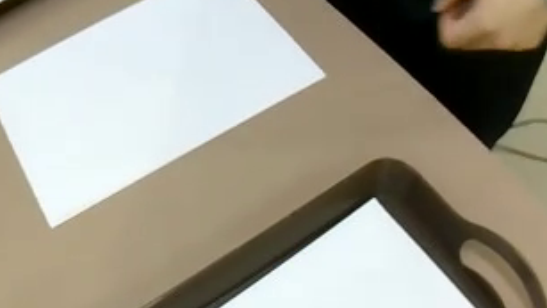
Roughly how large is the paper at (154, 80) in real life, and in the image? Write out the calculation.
True size ≈ 30.0 cm
Endpoints: (18, 156), (269, 17)
Size in pixels = √((269 - 18)² + (156 - 17)²) = 287 px
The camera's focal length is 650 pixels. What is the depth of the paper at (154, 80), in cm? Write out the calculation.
Depth = focal length · true size / size in pixels = 650 · 30.0 / 287 = 67.9 cm
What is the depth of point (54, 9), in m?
0.737
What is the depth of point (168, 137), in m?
0.614
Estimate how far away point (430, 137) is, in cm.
56.7
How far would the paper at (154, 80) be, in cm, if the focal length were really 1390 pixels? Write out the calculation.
Depth = focal length · true size / size in pixels = 1390 · 30.0 / 287 = 145.3 cm
